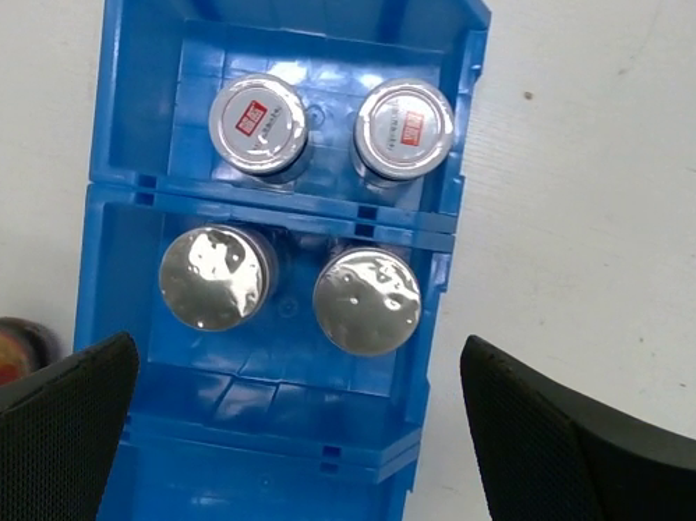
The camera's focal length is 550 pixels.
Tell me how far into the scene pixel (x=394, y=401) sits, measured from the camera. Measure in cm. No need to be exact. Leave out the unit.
43
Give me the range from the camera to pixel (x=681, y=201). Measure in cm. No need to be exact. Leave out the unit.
45
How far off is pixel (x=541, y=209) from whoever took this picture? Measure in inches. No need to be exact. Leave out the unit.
18
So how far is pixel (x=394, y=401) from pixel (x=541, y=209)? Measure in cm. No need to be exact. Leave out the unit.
19
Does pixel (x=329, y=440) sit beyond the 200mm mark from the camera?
yes
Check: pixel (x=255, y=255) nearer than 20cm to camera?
no
